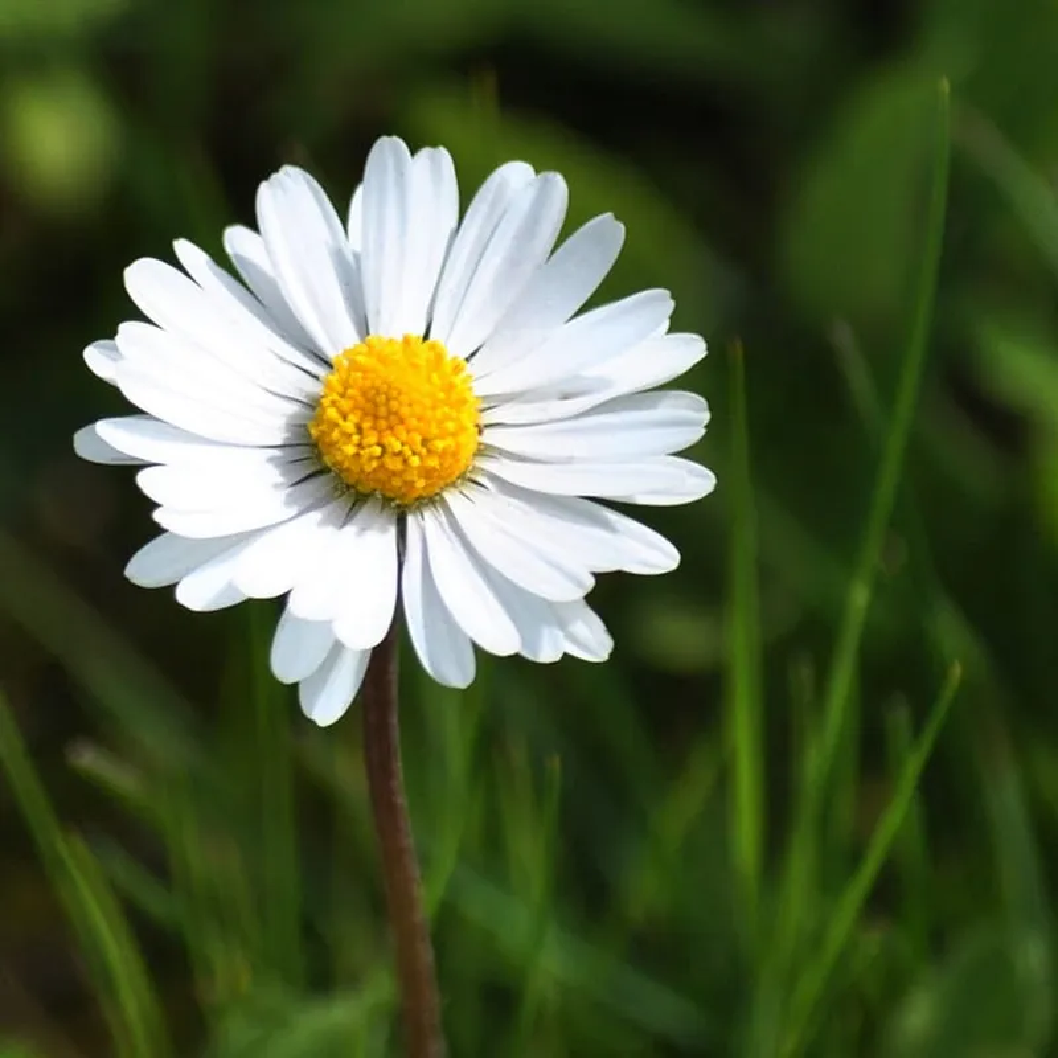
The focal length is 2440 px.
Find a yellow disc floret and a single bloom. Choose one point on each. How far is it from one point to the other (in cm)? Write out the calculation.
Yellow disc floret: at (397, 418), depth ≈ 9.6 cm
Single bloom: at (402, 423), depth ≈ 9.6 cm
Difference across the image ≈ 0.0 cm
Depth difference = 9.6 - 9.6 = 0.0 cm
Total distance = sqrt(difference across the image^2 + depth difference^2) = sqrt(0.0^2 + 0.0^2) = 0.0 cm
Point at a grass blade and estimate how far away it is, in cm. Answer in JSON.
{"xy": [886, 467], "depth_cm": 11.2}
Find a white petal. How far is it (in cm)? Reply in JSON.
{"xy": [610, 479], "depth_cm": 9.3}
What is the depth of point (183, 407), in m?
0.093
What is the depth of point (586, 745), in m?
0.147
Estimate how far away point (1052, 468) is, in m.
0.139
